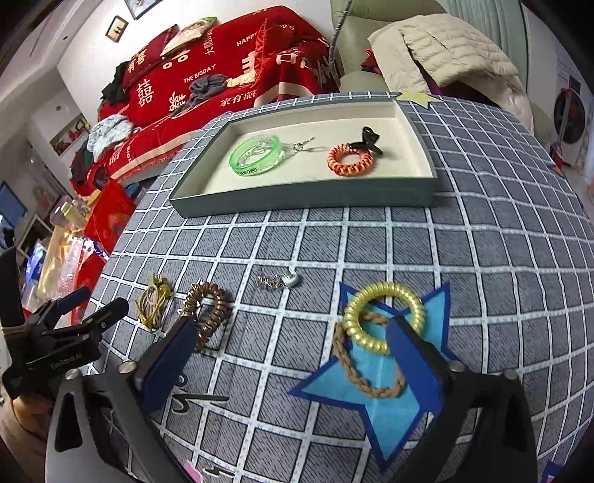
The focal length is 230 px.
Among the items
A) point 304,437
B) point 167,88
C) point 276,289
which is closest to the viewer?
point 304,437

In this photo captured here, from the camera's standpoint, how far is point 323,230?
7.88 inches

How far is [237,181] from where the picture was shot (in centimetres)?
28.0

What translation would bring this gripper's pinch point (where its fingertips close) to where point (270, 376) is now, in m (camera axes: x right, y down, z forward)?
(-0.015, 0.048, 0.013)

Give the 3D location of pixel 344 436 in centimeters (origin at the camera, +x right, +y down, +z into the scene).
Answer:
(3.4, 11.4, 10.7)

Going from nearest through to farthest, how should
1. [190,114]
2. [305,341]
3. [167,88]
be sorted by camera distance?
[305,341]
[190,114]
[167,88]

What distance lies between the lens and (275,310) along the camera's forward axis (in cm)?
17.0

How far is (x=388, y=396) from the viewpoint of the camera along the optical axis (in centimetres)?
11.3

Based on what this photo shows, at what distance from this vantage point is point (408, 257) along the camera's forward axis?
163mm

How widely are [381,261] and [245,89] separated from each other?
46.23 inches

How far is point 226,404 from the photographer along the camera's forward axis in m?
0.136

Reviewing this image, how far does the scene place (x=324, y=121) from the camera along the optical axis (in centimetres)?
32.0

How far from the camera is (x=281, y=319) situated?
0.541 feet

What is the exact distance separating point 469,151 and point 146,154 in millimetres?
1646

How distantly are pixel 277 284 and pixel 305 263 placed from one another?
0.093 feet

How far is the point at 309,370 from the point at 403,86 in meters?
0.716

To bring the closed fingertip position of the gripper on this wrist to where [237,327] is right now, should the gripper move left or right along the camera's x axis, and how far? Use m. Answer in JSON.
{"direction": "left", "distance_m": 0.043}

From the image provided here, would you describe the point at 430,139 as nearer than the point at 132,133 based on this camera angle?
Yes

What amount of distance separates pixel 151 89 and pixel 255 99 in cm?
139.6

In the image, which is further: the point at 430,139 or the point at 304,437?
the point at 430,139

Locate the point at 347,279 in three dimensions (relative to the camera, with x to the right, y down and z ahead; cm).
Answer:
(4.3, 1.9, 16.8)

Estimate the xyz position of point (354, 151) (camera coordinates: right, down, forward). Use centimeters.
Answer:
(7.6, -12.2, 24.5)

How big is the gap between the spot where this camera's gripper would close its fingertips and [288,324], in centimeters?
3.5

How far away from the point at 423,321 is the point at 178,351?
0.469 feet

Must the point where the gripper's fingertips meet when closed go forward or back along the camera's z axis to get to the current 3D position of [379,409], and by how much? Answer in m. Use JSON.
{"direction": "back", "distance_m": 0.018}

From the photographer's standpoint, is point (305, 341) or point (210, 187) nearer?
point (305, 341)

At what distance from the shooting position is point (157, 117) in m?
1.466
